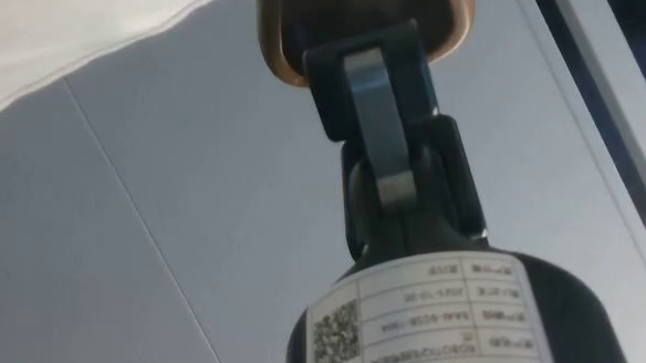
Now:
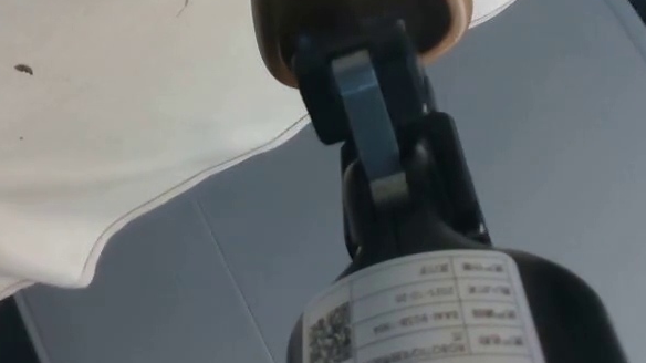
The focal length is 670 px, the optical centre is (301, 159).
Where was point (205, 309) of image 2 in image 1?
[72, 171]
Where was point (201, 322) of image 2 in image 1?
[69, 183]
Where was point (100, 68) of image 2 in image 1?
out of view
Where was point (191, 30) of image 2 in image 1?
out of view
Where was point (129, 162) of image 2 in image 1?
[27, 50]
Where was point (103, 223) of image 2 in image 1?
out of view
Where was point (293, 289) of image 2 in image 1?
[161, 151]
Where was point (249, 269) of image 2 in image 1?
[116, 133]
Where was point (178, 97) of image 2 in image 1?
out of view
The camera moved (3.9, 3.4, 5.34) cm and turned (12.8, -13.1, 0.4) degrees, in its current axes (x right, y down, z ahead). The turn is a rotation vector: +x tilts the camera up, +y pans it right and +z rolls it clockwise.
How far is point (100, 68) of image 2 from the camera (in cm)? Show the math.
Same point in image 1: out of view, so can't triangulate
Estimated depth ≈ 33.4 cm
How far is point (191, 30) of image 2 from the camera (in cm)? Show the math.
Same point in image 1: out of view, so can't triangulate
Estimated depth ≈ 34.3 cm
